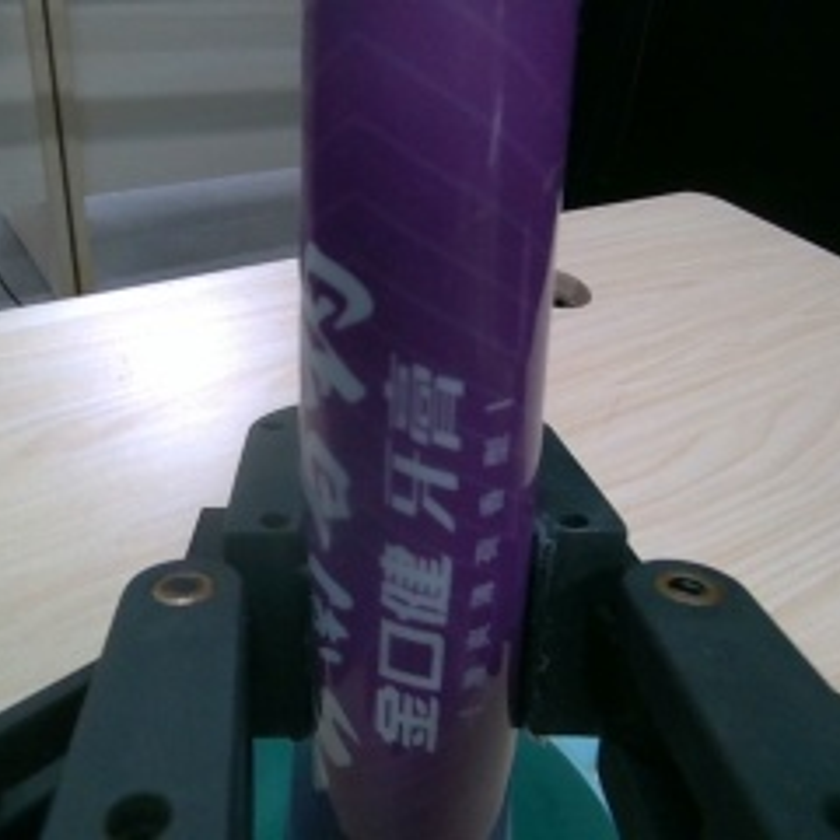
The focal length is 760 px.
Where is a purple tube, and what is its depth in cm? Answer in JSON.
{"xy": [439, 75], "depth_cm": 5.8}
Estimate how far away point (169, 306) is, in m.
0.41
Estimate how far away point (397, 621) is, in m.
0.07
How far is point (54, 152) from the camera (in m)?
1.30
